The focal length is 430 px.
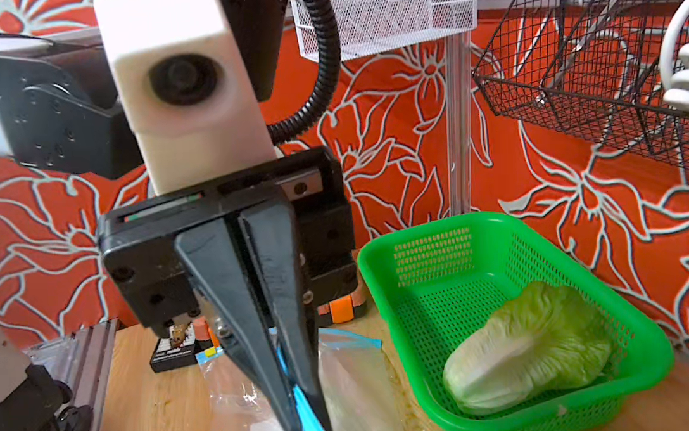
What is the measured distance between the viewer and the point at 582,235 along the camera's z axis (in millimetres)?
665

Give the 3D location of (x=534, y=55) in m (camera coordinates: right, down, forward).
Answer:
(0.299, -0.230, 0.683)

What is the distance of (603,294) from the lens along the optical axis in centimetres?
48.6

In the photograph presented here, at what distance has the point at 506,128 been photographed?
2.597 ft

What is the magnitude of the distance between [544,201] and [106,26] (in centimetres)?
73.7

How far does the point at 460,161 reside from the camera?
93.0cm

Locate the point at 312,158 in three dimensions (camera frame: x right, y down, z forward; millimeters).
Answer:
(-15, -24, 203)

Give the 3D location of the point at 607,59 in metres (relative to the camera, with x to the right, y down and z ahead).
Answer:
(0.332, -0.180, 0.543)

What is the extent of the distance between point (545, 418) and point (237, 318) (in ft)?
1.09

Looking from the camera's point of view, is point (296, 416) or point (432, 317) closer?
point (296, 416)

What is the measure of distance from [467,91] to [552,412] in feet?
2.13

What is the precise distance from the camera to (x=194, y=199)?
17.8 cm

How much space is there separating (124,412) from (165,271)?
52.6 centimetres

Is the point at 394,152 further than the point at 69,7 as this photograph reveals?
Yes

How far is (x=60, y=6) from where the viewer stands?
0.66 metres

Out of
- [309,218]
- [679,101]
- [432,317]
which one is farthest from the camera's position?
[432,317]

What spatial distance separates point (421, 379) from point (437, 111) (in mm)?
600

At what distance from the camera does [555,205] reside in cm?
71.1

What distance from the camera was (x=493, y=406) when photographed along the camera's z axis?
0.44m

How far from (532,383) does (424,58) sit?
610 mm

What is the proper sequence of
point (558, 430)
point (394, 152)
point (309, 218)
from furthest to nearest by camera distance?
point (394, 152), point (558, 430), point (309, 218)

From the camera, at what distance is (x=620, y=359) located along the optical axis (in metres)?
0.45

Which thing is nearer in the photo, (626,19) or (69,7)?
(626,19)
